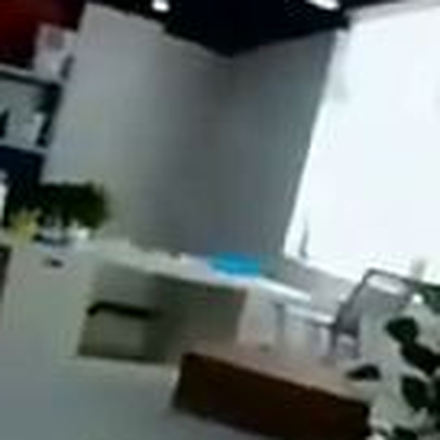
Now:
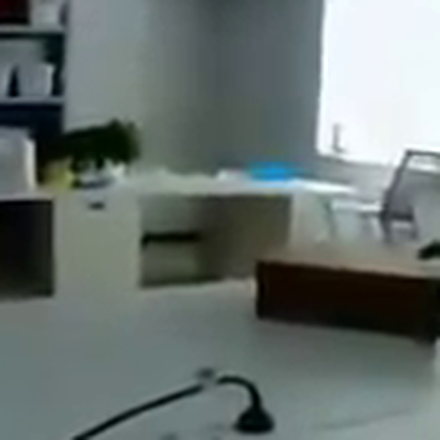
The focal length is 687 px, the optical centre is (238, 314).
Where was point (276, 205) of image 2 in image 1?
[230, 298]
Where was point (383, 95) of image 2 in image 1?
[356, 208]
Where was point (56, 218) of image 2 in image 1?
[11, 267]
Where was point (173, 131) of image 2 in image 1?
[145, 205]
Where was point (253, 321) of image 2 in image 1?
[168, 411]
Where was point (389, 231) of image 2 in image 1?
[335, 344]
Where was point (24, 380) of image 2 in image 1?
out of view
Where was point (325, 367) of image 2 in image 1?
out of view
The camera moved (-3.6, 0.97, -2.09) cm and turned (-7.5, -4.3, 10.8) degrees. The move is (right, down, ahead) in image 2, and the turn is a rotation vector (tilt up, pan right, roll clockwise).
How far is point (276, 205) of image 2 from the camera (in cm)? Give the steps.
In image 1: (230, 298)
Lens distortion: small
Without the rotation = (230, 298) rotated by (7.5, 4.3, -10.8) degrees = (270, 205)
Disparity in x = 270 - 276 = -6 px, too small to triangulate
Estimated depth ~ 357.4 cm
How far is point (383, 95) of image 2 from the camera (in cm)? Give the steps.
In image 1: (356, 208)
Lens distortion: too large to triangulate
Estimated depth ~ 395.8 cm
